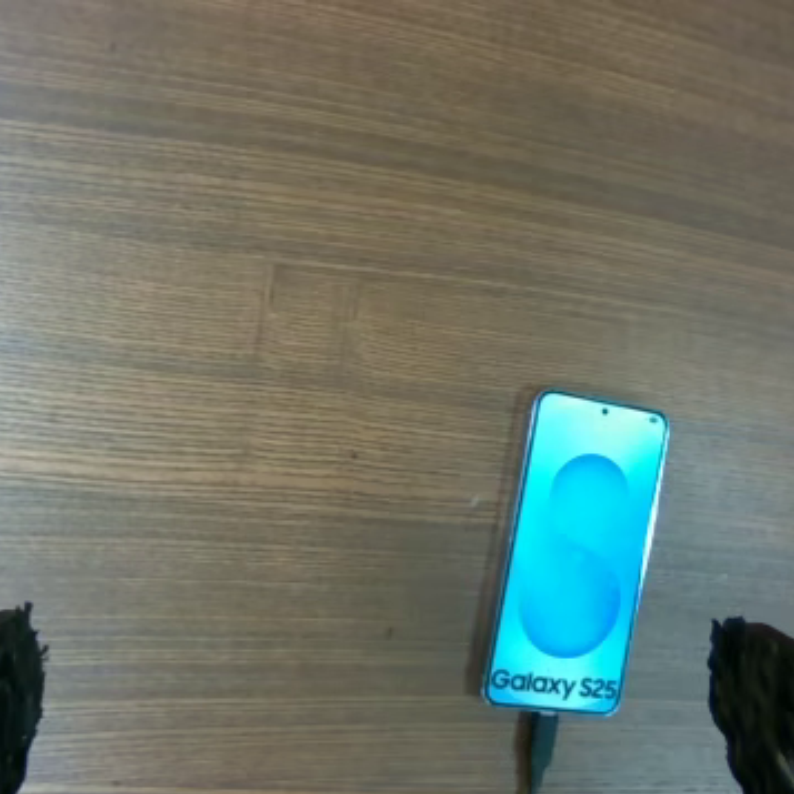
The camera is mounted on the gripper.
> What is the maximum extent of the phone at (x=594, y=459)? (in mm) No need to be exact. Answer in JSON.
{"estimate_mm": 144}
